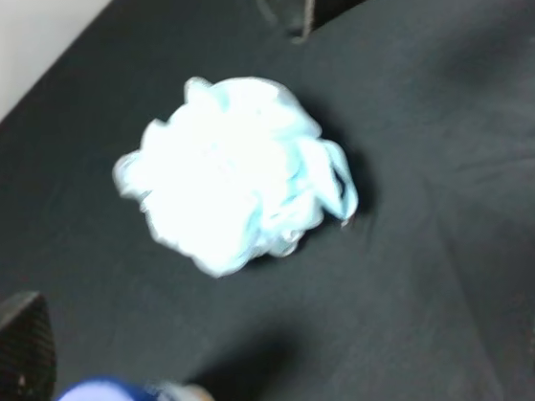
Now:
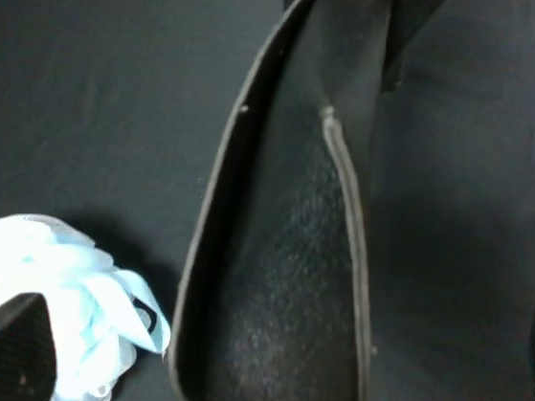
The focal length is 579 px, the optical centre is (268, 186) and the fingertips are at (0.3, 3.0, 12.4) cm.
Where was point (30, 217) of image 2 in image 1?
[262, 80]
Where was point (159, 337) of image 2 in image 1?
[346, 204]
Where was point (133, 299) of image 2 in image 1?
[332, 167]
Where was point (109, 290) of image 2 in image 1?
[315, 153]
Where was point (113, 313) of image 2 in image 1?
[314, 174]
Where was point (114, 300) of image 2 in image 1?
[317, 164]
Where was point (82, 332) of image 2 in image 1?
[288, 180]
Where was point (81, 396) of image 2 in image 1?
[275, 235]
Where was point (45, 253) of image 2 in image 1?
[270, 110]
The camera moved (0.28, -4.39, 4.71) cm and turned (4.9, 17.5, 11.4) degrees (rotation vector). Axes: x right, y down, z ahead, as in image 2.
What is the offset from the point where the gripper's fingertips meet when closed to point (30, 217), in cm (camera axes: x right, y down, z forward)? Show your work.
Match in image 1: (262, 80)
Lens distortion: small
Without the rotation = (262, 80) rotated by (-4.9, -17.5, -11.4) degrees = (64, 148)
Shift in y = 148 − 217 = -69 px
Pixels from centre = 148 − 186 = -38 px
Depth = (focal length × move down − pixels from centre × move ahead) ÷ shift = (579 × (-4.39) − (-38) × 4.71) ÷ (-69) = (-2541.81 − (-178.98)) ÷ (-69) = -2362.83 ÷ (-69) = 34.2 cm
Right of the camera = (x − centre x) × depth ÷ focal length = (30 − 268) × 34.2 ÷ 579 = -14.1 cm
Down from the camera = (y − centre y) × depth ÷ focal length = (217 − 186) × 34.2 ÷ 579 = 1.8 cm
Offset = (right, down, depth) − fingertips = (-14.1, 1.8, 34.2) − (0.3, 3.0, 12.4) = (-14.4, -1.2, 21.8) cm
Between the fingers? no
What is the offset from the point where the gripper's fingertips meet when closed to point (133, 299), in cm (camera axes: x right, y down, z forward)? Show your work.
Match in image 1: (332, 167)
Lens distortion: small
Without the rotation = (332, 167) rotated by (-4.9, -17.5, -11.4) degrees = (154, 222)
Shift in y = 222 − 299 = -77 px
Pixels from centre = 222 − 186 = 36 px
Depth = (focal length × move down − pixels from centre × move ahead) ÷ shift = (579 × (-4.39) − 36 × 4.71) ÷ (-77) = (-2541.81 − 169.56) ÷ (-77) = -2711.37 ÷ (-77) = 35.2 cm
Right of the camera = (x − centre x) × depth ÷ focal length = (133 − 268) × 35.2 ÷ 579 = -8.2 cm
Down from the camera = (y − centre y) × depth ÷ focal length = (299 − 186) × 35.2 ÷ 579 = 6.9 cm
Offset = (right, down, depth) − fingertips = (-8.2, 6.9, 35.2) − (0.3, 3.0, 12.4) = (-8.5, 3.9, 22.8) cm
Between the fingers? no
